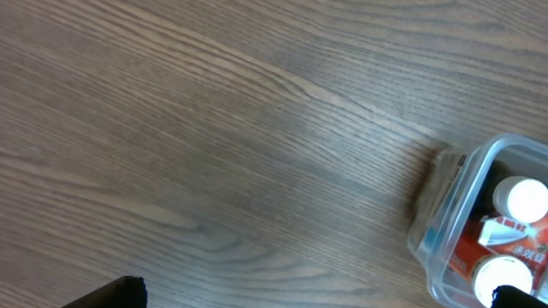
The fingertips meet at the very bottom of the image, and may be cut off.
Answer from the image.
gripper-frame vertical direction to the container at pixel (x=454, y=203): down
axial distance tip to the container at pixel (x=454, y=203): 0.15 m
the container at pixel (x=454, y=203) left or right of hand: right
